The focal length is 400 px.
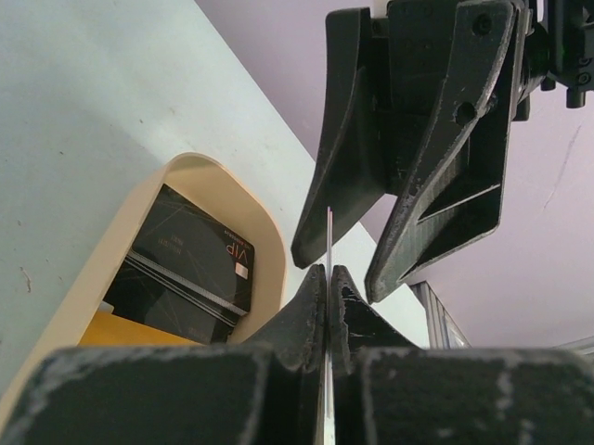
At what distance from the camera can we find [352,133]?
188mm

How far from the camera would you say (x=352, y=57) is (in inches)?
7.16

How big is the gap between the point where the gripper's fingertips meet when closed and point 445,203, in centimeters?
6.2

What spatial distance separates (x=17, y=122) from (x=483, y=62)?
0.218 metres

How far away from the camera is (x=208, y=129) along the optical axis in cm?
34.3

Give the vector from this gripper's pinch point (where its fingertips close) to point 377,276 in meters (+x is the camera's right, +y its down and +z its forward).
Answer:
(0.019, 0.003, 0.005)

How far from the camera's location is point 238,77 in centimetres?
43.5

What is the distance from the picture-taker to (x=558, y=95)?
0.475 metres

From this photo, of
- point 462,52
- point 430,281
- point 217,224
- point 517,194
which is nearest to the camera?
point 462,52

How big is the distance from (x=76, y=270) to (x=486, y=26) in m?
0.210

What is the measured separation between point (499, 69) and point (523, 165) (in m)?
0.463

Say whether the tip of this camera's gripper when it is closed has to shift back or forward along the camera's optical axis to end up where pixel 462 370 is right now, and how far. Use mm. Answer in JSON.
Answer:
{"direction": "back", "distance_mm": 118}

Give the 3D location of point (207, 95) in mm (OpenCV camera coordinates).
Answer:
(-79, -114, 367)

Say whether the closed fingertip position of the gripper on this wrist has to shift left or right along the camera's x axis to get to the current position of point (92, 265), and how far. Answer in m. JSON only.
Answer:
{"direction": "left", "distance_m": 0.104}

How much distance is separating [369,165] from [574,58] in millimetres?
109

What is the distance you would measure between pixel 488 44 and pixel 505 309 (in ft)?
2.273

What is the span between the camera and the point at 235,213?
275mm

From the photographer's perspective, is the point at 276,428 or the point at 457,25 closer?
the point at 276,428

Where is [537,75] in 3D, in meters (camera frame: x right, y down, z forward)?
(0.116, -0.071, 0.182)

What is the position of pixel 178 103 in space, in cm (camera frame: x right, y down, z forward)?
(-9.3, -9.5, 32.5)

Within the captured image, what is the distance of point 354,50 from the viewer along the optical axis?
0.181 m

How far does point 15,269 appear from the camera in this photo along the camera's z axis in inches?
7.06

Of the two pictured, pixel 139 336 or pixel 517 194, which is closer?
pixel 139 336

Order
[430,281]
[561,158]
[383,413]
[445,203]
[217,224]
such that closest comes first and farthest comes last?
[383,413] → [445,203] → [217,224] → [561,158] → [430,281]

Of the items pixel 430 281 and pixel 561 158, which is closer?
pixel 561 158

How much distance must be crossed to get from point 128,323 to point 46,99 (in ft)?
0.443

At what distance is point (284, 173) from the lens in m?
0.425
